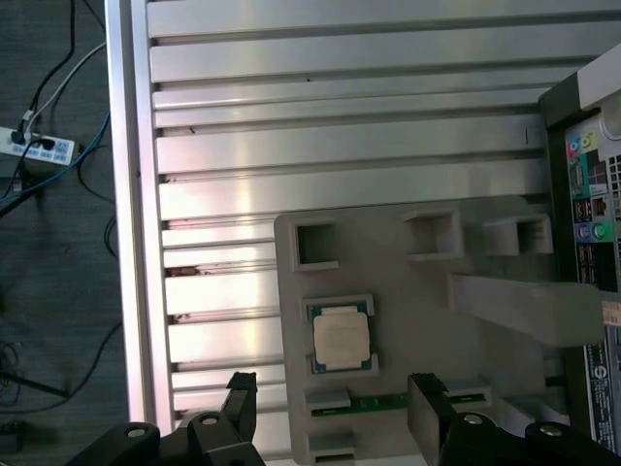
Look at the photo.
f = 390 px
- Which is further into the scene, point 424,205 or point 4,197?
- point 4,197
- Is point 581,173 out past 53 cm from the camera? True or false?
- false
- Which lies at a shorter distance from the camera: point 558,218 or point 28,383?
- point 558,218
- Would you say point 78,372 or point 235,64 is farther from the camera?
- point 78,372
- What is the Euclidean distance between point 235,64 and point 424,205 (centimetres)?
- 20.3 cm
- Give an estimate of the distance between point 581,173 and point 78,372. I need it in centimetres.
- 130.3 cm
